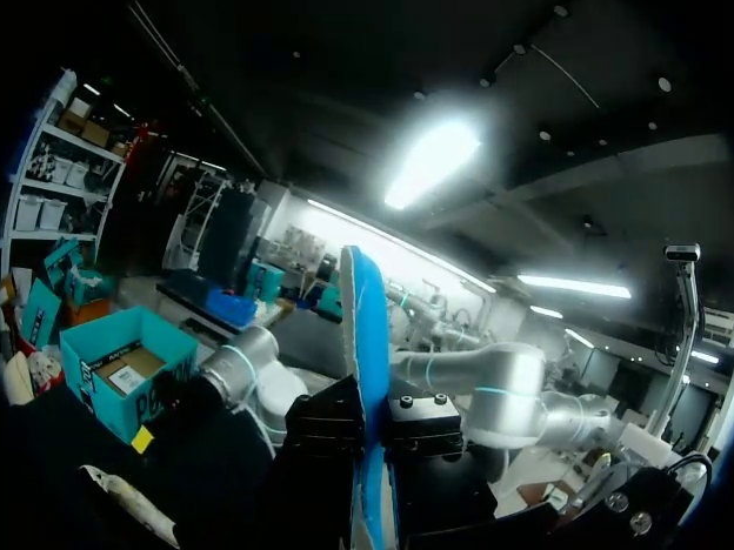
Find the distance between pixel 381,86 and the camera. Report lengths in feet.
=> About 6.9 ft
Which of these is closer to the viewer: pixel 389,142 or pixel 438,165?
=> Pixel 438,165
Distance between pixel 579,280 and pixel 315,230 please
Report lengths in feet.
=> About 18.4 ft
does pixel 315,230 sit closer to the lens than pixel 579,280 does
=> No
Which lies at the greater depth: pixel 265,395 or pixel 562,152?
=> Pixel 562,152
